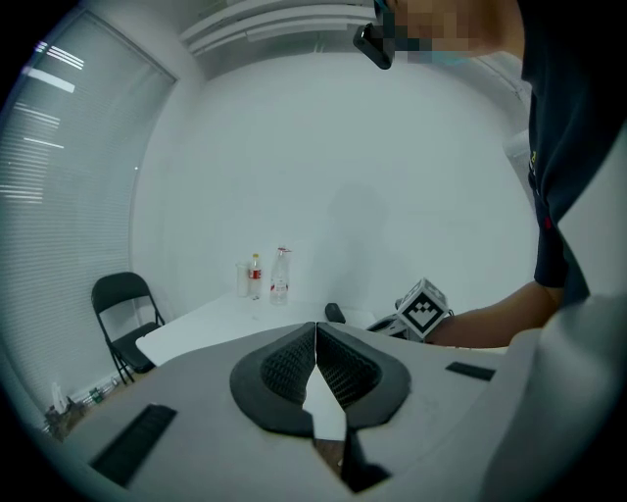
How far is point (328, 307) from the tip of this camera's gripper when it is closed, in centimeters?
60.9

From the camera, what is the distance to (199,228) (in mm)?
821

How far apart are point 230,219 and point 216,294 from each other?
0.49 metres

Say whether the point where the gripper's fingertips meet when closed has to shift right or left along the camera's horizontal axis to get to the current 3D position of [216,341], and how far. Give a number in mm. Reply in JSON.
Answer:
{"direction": "left", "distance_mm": 334}

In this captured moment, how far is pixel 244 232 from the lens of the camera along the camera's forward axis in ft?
2.56

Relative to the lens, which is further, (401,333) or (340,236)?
(340,236)

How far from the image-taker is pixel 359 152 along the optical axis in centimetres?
68.5

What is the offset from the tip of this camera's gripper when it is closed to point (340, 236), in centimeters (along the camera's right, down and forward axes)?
(12.0, -12.1, 61.5)

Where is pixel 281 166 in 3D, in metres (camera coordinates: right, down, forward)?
(-0.181, -0.464, 0.740)

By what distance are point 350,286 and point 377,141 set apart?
31.67 inches

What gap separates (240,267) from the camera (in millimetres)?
751

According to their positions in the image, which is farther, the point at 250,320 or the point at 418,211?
the point at 418,211

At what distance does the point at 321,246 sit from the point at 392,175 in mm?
531

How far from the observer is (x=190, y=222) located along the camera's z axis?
0.83 metres

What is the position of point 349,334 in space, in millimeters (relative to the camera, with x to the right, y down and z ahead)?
(22, 55, 87)

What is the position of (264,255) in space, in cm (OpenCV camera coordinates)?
(-27.2, 2.8, 77.2)

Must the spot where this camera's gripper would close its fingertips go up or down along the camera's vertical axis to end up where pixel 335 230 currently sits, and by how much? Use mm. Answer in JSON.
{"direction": "up", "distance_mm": 150}

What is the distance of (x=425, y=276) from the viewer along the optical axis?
677mm

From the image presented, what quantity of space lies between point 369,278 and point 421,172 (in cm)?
65.3

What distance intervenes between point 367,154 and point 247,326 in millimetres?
992

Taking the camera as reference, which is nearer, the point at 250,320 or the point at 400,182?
the point at 250,320

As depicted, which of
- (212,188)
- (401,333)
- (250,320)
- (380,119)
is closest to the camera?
(401,333)

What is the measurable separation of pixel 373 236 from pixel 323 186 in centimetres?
35.7

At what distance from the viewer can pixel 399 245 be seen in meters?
0.69

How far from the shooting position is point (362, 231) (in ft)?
2.33

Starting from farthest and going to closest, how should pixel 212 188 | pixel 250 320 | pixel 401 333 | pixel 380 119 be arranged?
pixel 212 188 > pixel 380 119 > pixel 250 320 > pixel 401 333

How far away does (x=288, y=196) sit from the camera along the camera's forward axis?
743mm
